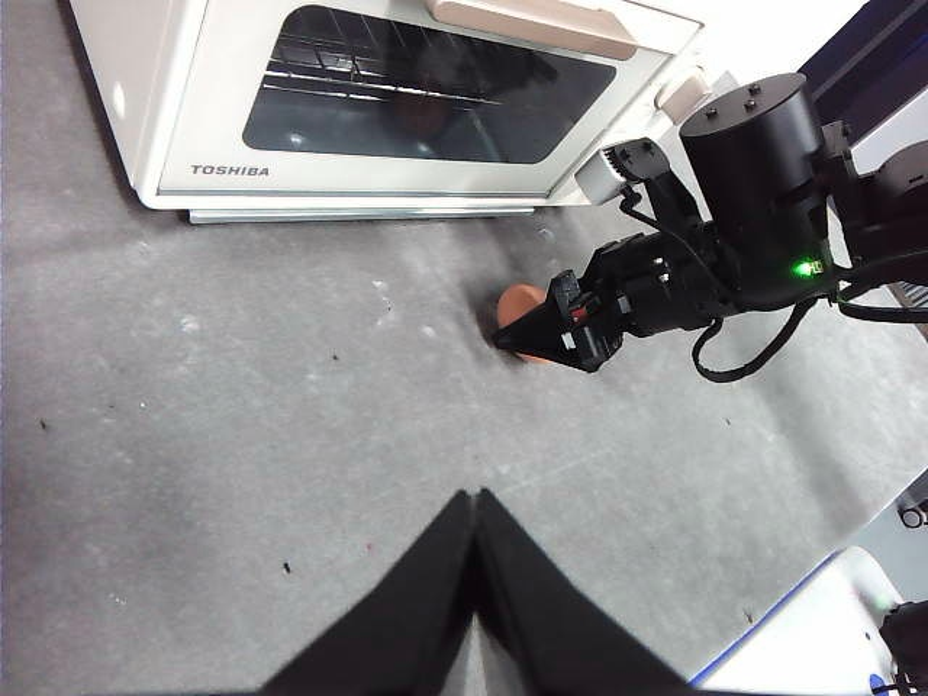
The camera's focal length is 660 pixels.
For the egg at 518,305, what's the left/right correction for the gripper? Reply in plain English.
Answer:
Measured sideways from the fingers, the position of the egg at 518,305 is 2.9 centimeters right.
Break down the path from the hand to the oven at 190,87 into its three gripper-frame parts. Reply in plain English.
Answer:
In the end effector's own frame, reaching the oven at 190,87 takes a move of 12.4 centimeters left, 7.7 centimeters up and 20.3 centimeters forward.
In the approach direction, what's the distance between the fingertips and the egg at 518,305? Reply in plain English.
Answer:
The egg at 518,305 lies ahead of the gripper tips, along the gripper axis, by 33.1 centimeters.
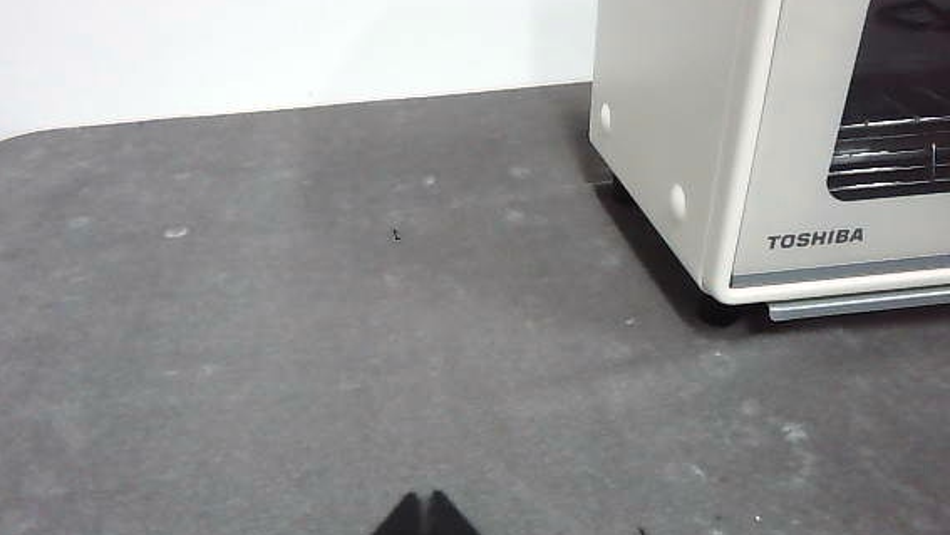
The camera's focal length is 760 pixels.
For the oven at 774,113, what's the left/right correction for the gripper? Reply in plain English.
Answer:
Measured sideways from the fingers, the position of the oven at 774,113 is 13.1 centimeters right.
In the approach direction, what's the distance between the fingertips and the oven at 774,113? Reply in plain English.
Answer:
The oven at 774,113 lies ahead of the gripper tips, along the gripper axis, by 19.5 centimeters.
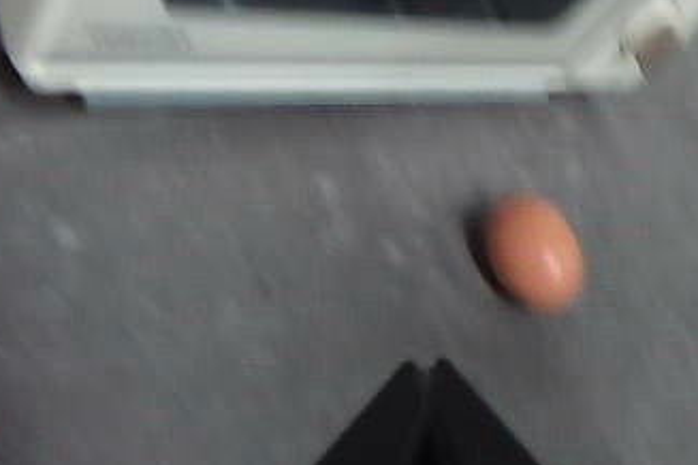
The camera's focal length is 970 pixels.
For the egg, what's the left/right correction for the gripper? Reply in plain English.
Answer:
Measured sideways from the fingers, the position of the egg is 4.9 centimeters right.
In the approach direction, what's the distance between the fingertips and the egg? Reply in plain English.
Answer:
The egg lies ahead of the gripper tips, along the gripper axis, by 31.6 centimeters.
